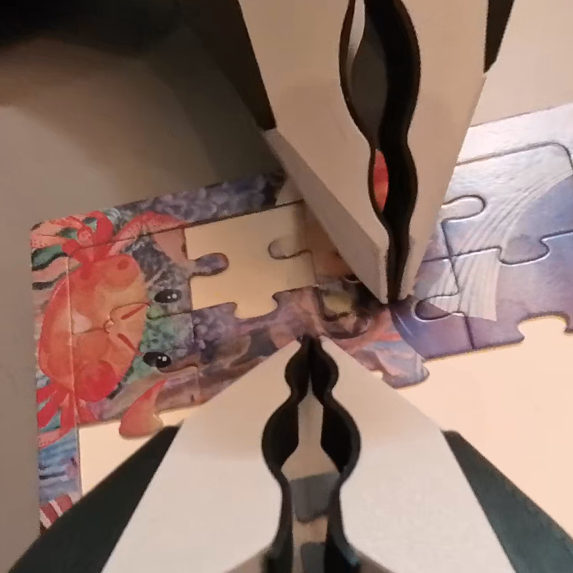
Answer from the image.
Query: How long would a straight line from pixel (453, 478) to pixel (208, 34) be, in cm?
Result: 10.7 cm
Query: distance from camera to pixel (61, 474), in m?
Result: 0.156 m
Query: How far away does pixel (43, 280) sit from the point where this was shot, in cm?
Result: 19.0 cm
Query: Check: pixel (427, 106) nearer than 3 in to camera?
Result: No
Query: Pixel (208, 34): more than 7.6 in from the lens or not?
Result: No
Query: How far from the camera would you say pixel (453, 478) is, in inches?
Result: 3.0 in
